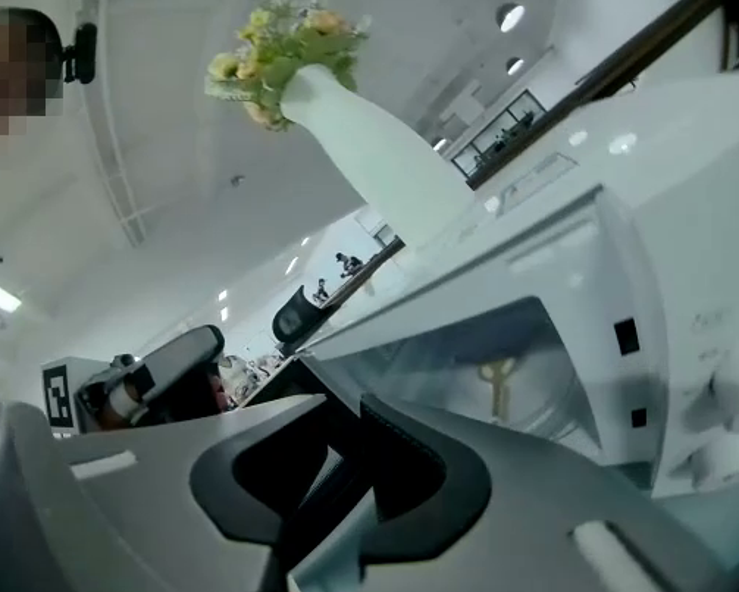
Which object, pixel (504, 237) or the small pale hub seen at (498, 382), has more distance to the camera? The small pale hub seen at (498, 382).
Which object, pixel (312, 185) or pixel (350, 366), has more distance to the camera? Pixel (312, 185).
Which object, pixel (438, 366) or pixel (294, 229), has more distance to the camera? Pixel (294, 229).
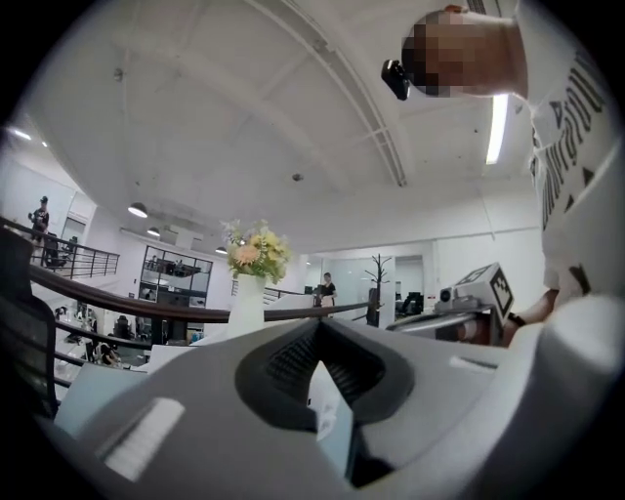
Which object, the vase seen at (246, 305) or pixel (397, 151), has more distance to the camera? Pixel (397, 151).
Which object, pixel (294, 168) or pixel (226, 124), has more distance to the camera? Pixel (294, 168).
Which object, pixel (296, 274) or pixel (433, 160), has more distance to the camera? Pixel (296, 274).
